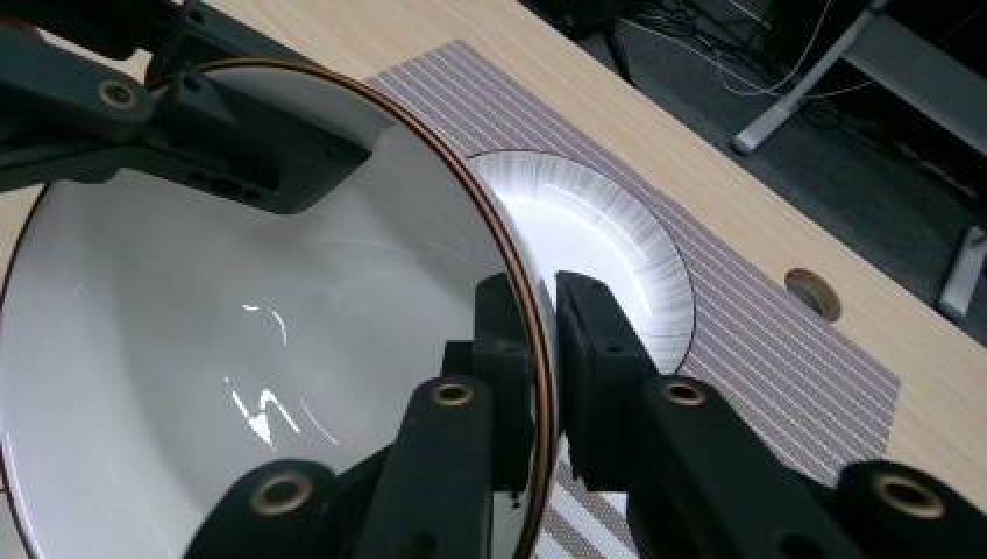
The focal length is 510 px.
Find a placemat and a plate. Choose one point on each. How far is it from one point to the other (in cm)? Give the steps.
Placemat: pixel (811, 390), depth: about 34.0 cm
Plate: pixel (594, 234), depth: about 35.1 cm
Gap across the image: about 18.0 cm
Depth gap = 35.1 - 34.0 = 1.1 cm
Distance = sqrt(gap across the image^2 + depth gap^2) = sqrt(18.0^2 + 1.1^2) = 18.0 cm
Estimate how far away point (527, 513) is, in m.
0.072
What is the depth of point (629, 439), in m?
0.073
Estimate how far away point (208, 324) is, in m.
0.140
